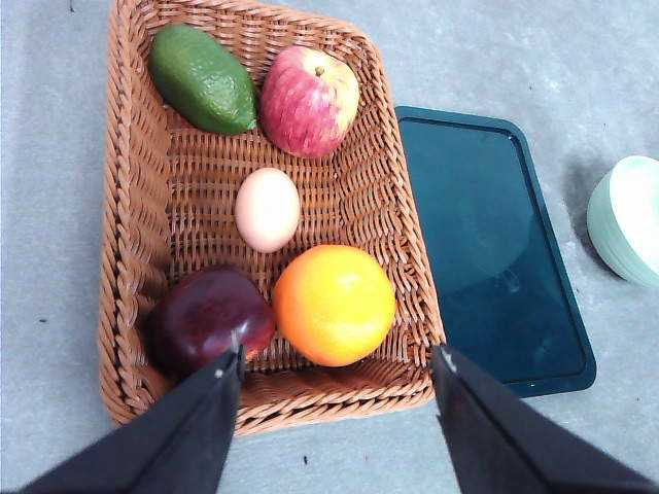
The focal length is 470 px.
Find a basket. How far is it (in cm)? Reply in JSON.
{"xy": [175, 175], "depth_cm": 33.4}
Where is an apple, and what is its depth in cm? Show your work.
Pixel: (310, 95)
Endpoints: (285, 151), (329, 55)
Apparent span = √((329 - 285)² + (151 - 55)²) = 106 px
True span ≈ 7.5 cm
Distance from the camera = focal length · true span / apparent span = 470 · 7.5 / 106 = 33.3 cm
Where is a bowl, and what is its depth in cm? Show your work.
Pixel: (632, 206)
Endpoints: (622, 160), (622, 277)
Apparent span = 277 - 160 = 117 px
True span ≈ 12.4 cm
Distance from the camera = focal length · true span / apparent span = 470 · 12.4 / 117 = 49.8 cm
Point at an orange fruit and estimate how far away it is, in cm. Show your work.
Pixel: (333, 297)
Endpoints: (293, 261), (377, 346)
Apparent span = √((377 - 293)² + (346 - 261)²) = 120 px
True span ≈ 7.3 cm
Distance from the camera = focal length · true span / apparent span = 470 · 7.3 / 120 = 28.6 cm
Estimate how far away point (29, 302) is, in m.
0.28
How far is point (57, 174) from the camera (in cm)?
31.6
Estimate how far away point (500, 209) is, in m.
0.45
